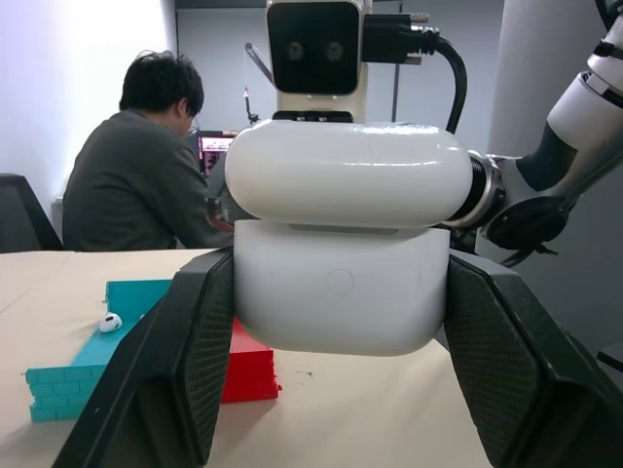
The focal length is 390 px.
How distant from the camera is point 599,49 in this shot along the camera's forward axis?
260 millimetres

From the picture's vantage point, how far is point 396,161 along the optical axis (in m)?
0.075

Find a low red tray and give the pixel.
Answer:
(247,366)

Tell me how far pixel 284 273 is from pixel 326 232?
13 mm

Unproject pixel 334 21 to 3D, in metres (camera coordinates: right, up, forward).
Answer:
(0.010, 0.085, 0.150)

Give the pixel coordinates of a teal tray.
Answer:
(93, 352)

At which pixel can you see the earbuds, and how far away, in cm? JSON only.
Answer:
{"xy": [109, 322], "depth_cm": 33.9}

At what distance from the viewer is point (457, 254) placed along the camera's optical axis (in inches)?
3.58

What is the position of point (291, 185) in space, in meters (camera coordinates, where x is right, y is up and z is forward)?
(-0.003, 0.010, 0.076)

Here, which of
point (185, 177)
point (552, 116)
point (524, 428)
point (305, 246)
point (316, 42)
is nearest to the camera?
point (524, 428)

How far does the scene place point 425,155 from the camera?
0.075 metres

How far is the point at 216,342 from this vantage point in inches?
2.90

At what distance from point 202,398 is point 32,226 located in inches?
41.70

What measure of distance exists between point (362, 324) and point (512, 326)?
3.0 centimetres

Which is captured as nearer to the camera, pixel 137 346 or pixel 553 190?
pixel 137 346

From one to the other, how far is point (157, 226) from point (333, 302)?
891 millimetres

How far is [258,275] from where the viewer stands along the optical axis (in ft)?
0.279

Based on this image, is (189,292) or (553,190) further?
(553,190)

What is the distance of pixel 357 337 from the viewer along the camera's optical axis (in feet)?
0.272

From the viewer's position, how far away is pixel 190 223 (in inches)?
35.24
